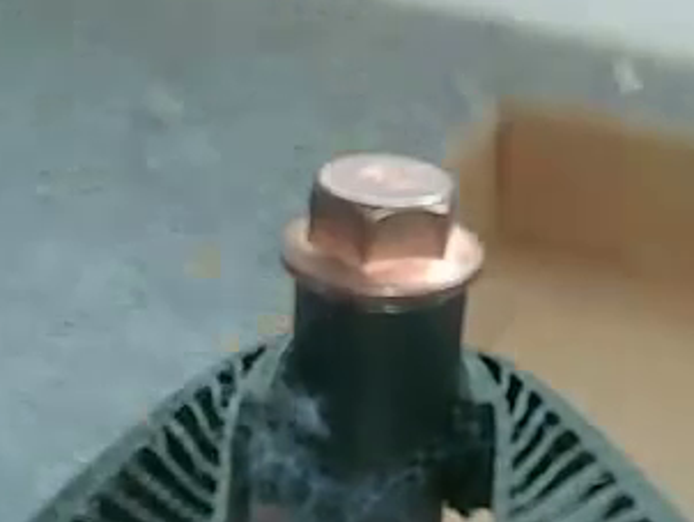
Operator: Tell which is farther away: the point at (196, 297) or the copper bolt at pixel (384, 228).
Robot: the point at (196, 297)
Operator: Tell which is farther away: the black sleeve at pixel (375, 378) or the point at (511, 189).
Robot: the point at (511, 189)
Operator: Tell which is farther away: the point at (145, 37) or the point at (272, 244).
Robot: the point at (145, 37)
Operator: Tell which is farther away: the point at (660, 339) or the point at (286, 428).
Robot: the point at (660, 339)
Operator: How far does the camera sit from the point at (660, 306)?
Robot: ~11.8 inches
